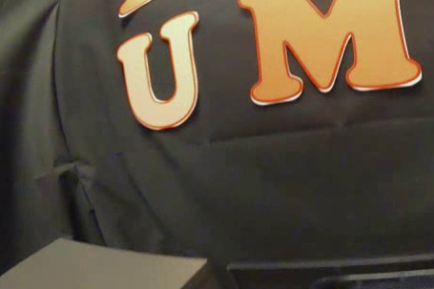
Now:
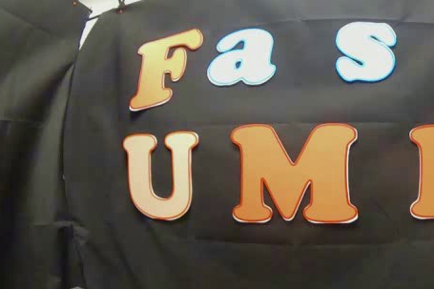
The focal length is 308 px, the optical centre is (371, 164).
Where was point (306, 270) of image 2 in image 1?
[359, 162]
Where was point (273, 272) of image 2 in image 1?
[315, 171]
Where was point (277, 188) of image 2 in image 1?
[306, 51]
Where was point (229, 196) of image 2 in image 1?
[244, 74]
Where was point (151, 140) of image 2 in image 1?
[145, 39]
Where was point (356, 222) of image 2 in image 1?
[420, 84]
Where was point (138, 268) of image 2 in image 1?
[151, 198]
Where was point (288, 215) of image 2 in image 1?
[325, 83]
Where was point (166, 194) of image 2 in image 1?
[168, 93]
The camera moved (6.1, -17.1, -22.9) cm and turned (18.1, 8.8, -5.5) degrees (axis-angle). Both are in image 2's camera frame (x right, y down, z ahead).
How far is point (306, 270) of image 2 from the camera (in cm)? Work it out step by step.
Match in image 1: (359, 162)
Lens distortion: too large to triangulate
Depth by eye ~ 85.7 cm
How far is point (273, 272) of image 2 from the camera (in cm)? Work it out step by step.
Match in image 1: (315, 171)
Lens distortion: too large to triangulate
Depth by eye ~ 84.5 cm
